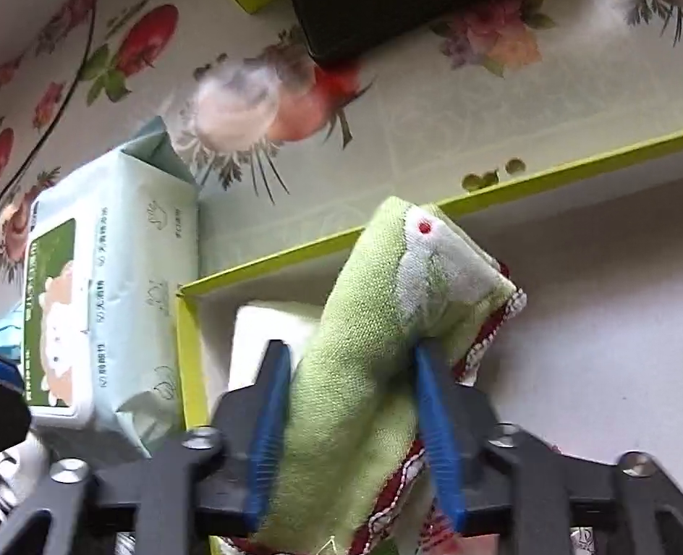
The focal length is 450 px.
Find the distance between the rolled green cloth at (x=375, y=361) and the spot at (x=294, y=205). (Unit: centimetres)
Approximately 10.3cm.
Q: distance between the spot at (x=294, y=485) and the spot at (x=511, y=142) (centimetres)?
That's roughly 14.4cm.
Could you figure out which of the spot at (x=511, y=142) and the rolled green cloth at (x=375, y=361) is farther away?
Probably the spot at (x=511, y=142).
